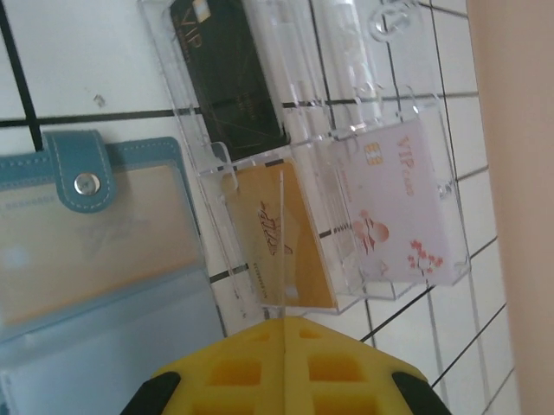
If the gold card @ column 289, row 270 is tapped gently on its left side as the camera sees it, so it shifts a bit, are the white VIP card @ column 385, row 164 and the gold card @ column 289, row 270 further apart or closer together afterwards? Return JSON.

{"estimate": "closer together"}

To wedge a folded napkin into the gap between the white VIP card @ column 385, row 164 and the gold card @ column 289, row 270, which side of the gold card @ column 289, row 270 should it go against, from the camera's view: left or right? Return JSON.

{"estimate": "right"}

